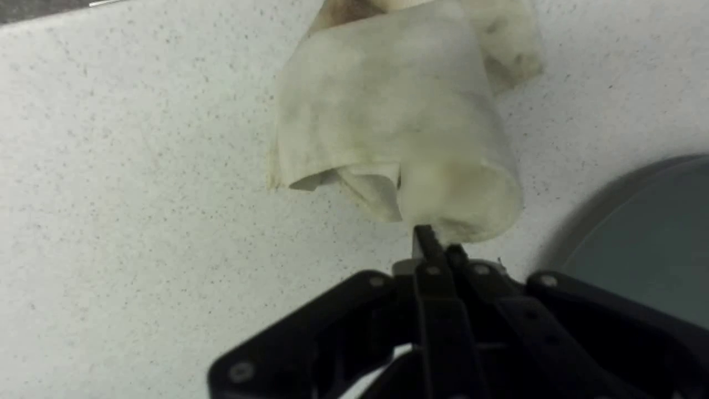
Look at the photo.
Could you figure out which of the point at (123, 351) and the point at (455, 253) is farther away?
The point at (123, 351).
camera to the point at (358, 274) distance pls
Around 12.4 cm.
What's the depth to the point at (327, 126)?
Around 19.1 cm.
how far away is the point at (455, 253) from the point at (358, 274)
Around 3.9 cm.
what is distance of the point at (20, 283) to the camera
Around 29.5 cm.
